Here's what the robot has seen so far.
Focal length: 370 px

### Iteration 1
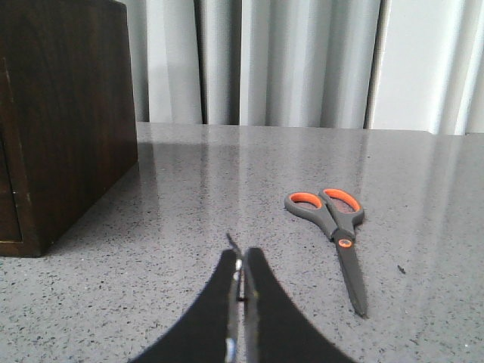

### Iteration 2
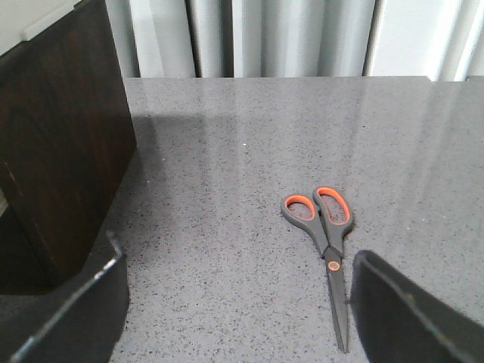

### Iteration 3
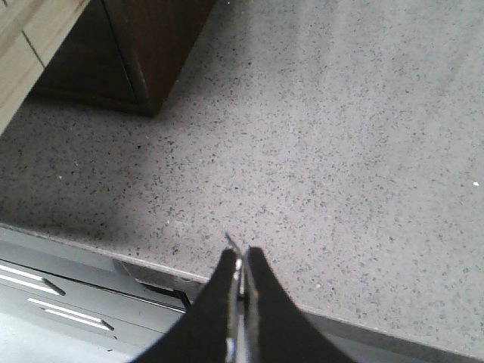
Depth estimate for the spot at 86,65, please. 0.287 m
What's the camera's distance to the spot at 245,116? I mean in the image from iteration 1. 0.757 m
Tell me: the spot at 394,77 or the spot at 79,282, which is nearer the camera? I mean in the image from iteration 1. the spot at 79,282
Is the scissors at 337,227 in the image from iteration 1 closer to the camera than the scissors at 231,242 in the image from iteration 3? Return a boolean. false
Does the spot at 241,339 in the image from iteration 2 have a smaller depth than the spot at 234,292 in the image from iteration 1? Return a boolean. false
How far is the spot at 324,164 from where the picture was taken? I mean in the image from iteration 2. 0.503 m
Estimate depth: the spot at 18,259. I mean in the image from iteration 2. 0.310 m
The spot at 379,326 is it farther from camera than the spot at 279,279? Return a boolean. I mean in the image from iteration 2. false
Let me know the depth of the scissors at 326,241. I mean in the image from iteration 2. 0.380 m
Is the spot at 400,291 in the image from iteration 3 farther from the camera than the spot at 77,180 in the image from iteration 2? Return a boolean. false
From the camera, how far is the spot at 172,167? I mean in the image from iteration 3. 0.295 m
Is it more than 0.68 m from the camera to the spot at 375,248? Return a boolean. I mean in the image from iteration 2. false
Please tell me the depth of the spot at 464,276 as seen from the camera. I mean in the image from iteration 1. 0.290 m
